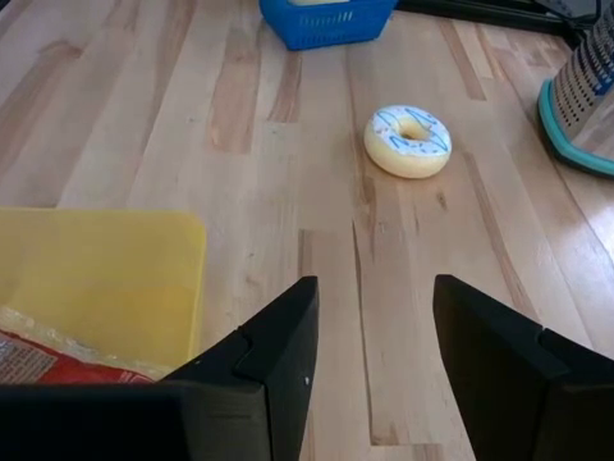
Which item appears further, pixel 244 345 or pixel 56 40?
pixel 56 40

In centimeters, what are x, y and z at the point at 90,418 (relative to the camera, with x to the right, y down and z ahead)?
(-1.7, 1.5, 3.5)

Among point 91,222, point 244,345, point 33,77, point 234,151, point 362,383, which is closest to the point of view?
point 244,345

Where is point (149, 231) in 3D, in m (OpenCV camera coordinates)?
(-0.089, 0.000, 0.247)

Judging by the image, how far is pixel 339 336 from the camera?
27.9cm

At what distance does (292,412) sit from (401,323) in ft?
0.74

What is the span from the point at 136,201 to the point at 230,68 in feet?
0.65

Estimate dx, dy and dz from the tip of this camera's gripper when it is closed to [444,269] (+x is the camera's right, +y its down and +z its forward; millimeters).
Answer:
(88, 13, 212)

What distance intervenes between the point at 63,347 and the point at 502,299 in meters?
0.29

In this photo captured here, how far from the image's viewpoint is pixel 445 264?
32.3 cm

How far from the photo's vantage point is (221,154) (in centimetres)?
37.2

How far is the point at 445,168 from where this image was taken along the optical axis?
15.44 inches

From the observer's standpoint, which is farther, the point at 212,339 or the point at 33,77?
the point at 33,77

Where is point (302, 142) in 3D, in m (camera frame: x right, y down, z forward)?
(-0.003, -0.082, 0.391)

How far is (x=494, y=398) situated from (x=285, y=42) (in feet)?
1.59

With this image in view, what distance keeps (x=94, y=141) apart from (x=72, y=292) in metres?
0.15

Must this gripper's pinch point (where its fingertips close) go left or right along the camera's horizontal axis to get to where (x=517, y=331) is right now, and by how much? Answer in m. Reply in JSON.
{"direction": "right", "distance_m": 0.017}

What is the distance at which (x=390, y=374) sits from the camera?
26.6cm

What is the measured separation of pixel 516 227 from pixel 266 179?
0.732ft

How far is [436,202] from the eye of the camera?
14.29 inches

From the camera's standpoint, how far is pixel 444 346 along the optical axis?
95 millimetres

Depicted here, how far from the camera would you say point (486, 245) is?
33.9 cm

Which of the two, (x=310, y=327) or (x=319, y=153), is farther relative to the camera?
(x=319, y=153)

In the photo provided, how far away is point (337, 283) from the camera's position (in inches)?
11.97

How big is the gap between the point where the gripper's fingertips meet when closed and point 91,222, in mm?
193

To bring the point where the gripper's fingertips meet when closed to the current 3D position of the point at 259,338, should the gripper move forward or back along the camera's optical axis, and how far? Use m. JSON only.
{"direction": "back", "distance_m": 0.037}

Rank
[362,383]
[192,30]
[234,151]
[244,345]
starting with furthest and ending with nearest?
[192,30]
[234,151]
[362,383]
[244,345]
